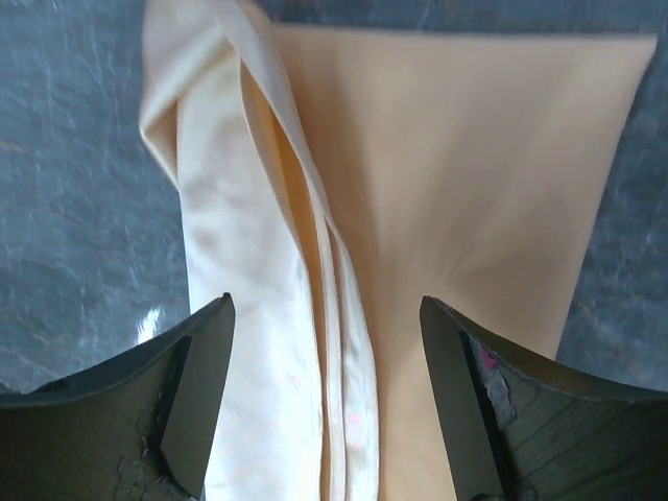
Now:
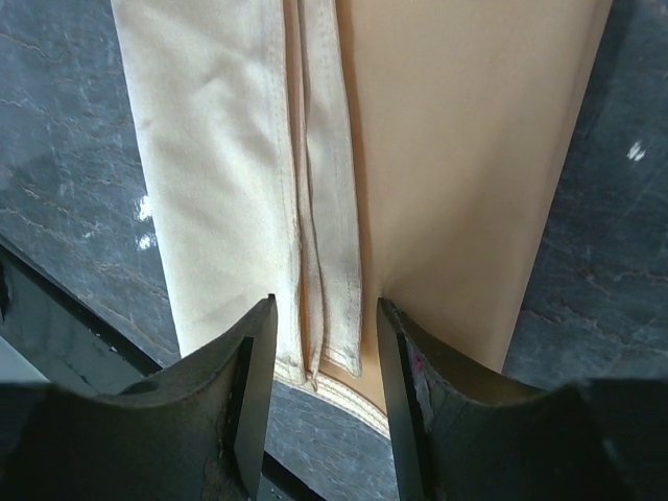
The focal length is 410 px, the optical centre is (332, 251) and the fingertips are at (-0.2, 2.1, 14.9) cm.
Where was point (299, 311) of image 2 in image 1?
[319, 480]
